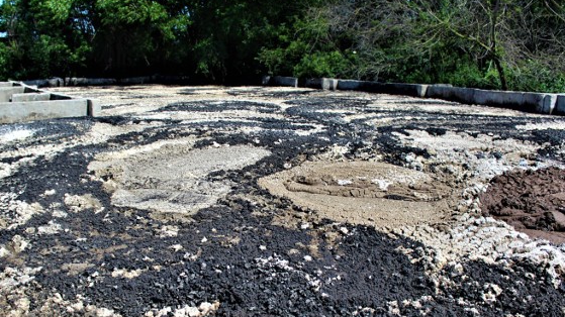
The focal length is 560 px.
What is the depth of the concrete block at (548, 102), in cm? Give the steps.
Endpoints: (548, 93), (548, 114)
Real size ~ 34.1 cm
Size in pixels = 114 - 93 = 21 px
Depth = focal length * real size / size in pixels = 560 * 34.1 / 21 = 909.3 cm
